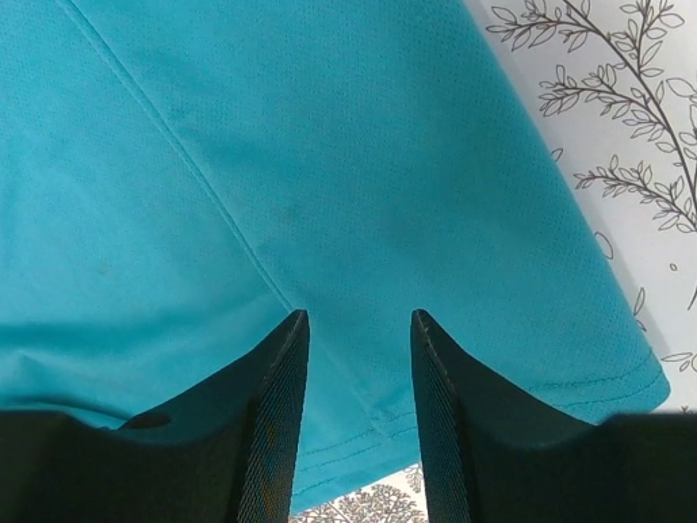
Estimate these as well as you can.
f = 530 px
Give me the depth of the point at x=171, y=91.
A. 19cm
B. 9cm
A

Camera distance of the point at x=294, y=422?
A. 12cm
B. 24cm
A

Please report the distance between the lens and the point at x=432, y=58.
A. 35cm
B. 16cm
B

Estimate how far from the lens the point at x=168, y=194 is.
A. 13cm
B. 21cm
B

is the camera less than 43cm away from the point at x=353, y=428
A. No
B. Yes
B

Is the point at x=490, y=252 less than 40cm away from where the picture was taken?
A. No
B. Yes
B

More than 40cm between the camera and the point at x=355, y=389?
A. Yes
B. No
B

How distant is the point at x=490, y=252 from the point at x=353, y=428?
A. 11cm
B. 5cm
A

